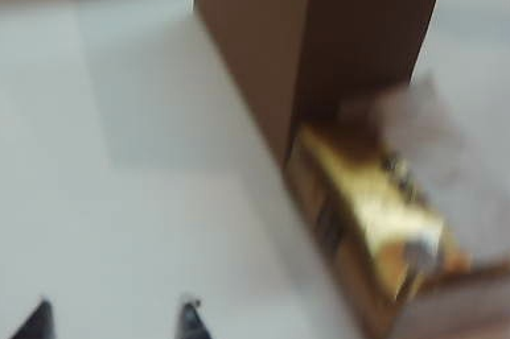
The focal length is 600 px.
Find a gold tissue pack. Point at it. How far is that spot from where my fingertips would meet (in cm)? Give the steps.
Where the fingertips would meet: pixel (116, 326), depth ≈ 9.5 cm
Gold tissue pack: pixel (432, 249), depth ≈ 33.3 cm
Ahead = object depth - fingertip depth = 33.3 - 9.5 = 23.8 cm
Right of the fingertips ≈ 15.2 cm
Down from the fingertips ≈ 5.3 cm
Distance = √(ahead² + right² + down²) = √(23.8² + 15.2² + 5.3²) = 28.7 cm
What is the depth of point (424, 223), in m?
0.346
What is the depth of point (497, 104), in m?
0.521
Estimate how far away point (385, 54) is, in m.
0.399
